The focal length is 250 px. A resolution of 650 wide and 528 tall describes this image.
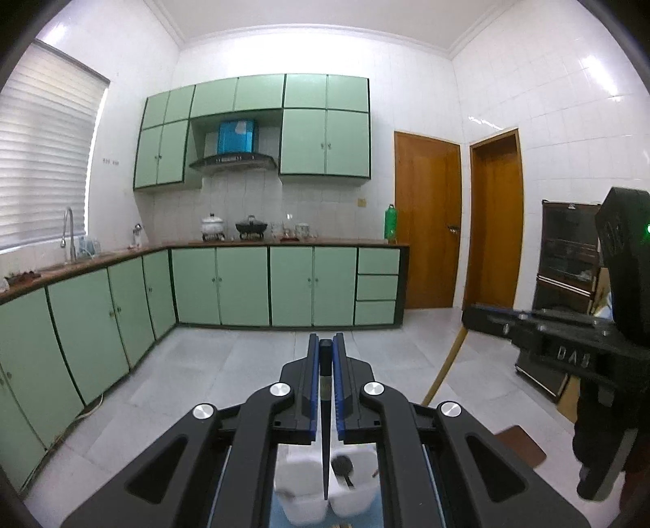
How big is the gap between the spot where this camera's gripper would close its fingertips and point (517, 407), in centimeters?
160.1

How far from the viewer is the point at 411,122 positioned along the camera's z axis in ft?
7.464

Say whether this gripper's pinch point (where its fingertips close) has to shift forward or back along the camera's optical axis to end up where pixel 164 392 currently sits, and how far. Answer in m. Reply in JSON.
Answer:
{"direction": "forward", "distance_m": 1.007}

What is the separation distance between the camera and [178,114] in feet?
5.628

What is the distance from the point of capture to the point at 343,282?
2075 mm

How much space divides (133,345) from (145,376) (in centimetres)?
23.0

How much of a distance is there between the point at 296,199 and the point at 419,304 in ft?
5.899

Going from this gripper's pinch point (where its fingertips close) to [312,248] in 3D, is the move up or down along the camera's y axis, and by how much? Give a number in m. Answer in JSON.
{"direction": "up", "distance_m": 0.253}

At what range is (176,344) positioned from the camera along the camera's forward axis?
171.3 centimetres

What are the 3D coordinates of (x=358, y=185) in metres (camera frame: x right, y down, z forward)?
(0.337, -0.879, 2.294)

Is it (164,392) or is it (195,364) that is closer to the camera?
(164,392)

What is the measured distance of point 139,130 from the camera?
1.700 metres

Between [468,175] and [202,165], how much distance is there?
279.3 centimetres

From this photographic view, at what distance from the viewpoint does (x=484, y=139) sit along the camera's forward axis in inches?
78.12

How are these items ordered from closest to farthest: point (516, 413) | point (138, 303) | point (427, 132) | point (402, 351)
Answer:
point (516, 413) < point (138, 303) < point (402, 351) < point (427, 132)

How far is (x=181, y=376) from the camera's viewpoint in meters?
1.332

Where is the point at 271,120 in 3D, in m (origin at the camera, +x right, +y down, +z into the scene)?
(-0.504, -1.501, 2.027)

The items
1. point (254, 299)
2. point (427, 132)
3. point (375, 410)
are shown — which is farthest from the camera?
point (427, 132)

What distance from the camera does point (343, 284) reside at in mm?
2079

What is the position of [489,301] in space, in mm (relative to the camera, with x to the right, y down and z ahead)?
(1819, 287, 2297)

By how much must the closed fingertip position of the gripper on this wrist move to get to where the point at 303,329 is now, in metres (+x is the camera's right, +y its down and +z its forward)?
(-0.181, 0.441, 2.038)

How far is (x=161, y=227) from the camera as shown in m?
2.345

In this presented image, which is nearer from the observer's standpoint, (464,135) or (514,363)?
(514,363)

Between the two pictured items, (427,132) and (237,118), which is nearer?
(237,118)

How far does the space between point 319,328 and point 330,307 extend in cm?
22.0

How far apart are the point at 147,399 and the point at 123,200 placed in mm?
1819

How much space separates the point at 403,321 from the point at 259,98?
2.538 meters
